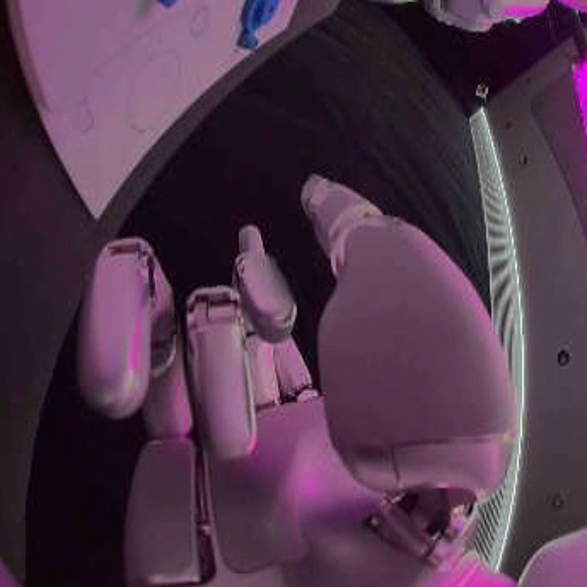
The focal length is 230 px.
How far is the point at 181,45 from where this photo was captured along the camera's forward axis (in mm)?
136

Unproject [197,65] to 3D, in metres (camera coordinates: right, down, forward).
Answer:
(-0.104, -0.180, 0.178)

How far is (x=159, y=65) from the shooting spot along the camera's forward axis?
0.131 m

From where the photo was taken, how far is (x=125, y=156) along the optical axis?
163 mm

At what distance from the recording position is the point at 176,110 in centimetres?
19.8

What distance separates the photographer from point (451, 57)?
170.5cm

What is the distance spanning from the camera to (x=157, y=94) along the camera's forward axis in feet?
0.507

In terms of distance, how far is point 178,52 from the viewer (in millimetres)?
138

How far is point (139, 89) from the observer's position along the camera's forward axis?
127 millimetres

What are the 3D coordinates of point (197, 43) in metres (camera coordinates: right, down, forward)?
(-0.095, -0.178, 0.152)

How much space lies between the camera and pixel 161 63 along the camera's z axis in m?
0.131
